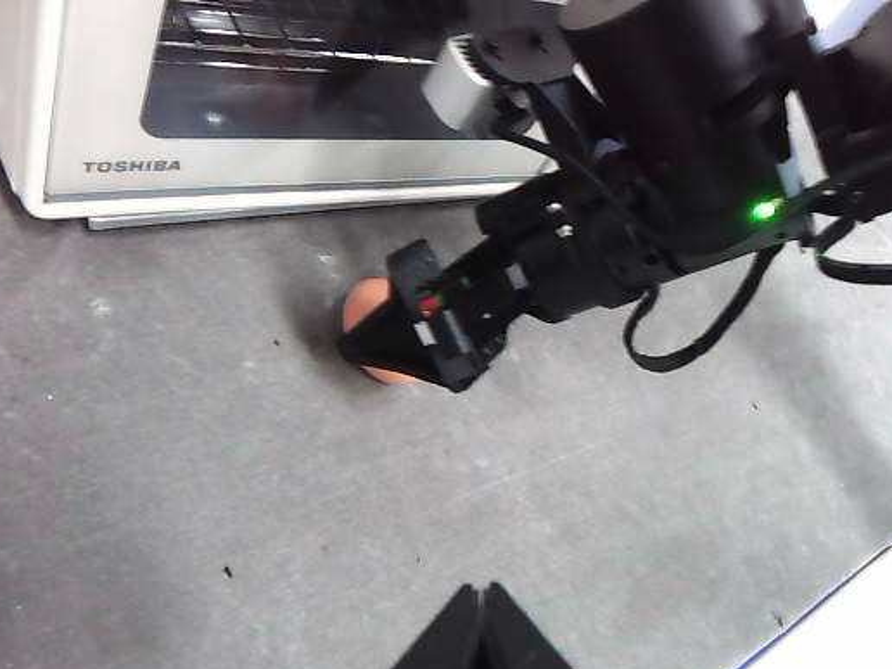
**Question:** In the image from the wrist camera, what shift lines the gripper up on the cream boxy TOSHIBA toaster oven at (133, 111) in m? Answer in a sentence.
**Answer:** The horizontal and vertical correction to target the cream boxy TOSHIBA toaster oven at (133, 111) is 0.139 metres left and 0.075 metres up.

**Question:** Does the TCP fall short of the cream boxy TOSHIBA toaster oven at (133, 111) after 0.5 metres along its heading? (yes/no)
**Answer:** no

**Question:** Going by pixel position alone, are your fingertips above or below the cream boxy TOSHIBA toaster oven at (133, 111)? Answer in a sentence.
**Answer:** In the picture, the fingertips are below the cream boxy TOSHIBA toaster oven at (133, 111).

